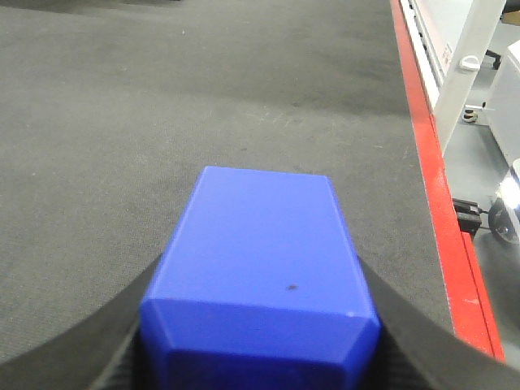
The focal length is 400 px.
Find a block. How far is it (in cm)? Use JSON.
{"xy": [257, 302], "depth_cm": 8.1}
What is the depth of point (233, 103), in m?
0.644
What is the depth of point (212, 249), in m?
0.097
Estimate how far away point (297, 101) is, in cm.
65.8
